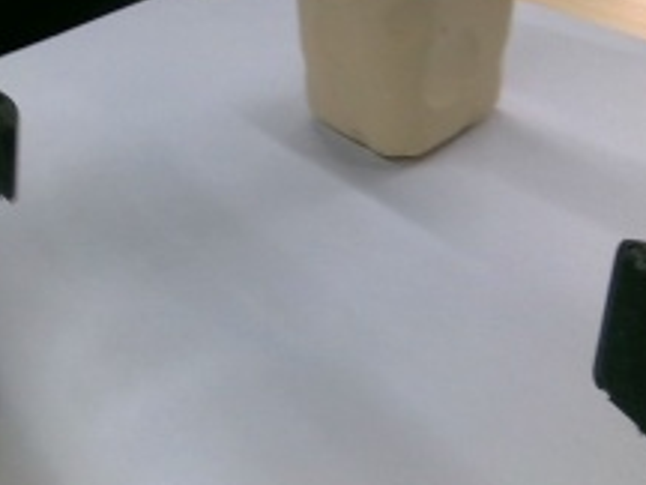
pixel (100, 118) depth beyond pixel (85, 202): 5.8 cm
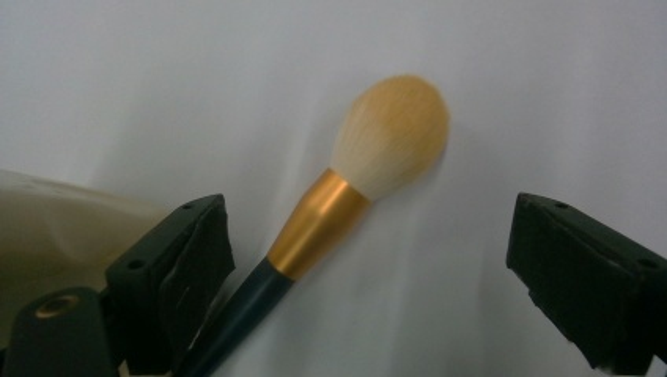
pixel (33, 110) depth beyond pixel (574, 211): 9.7 cm
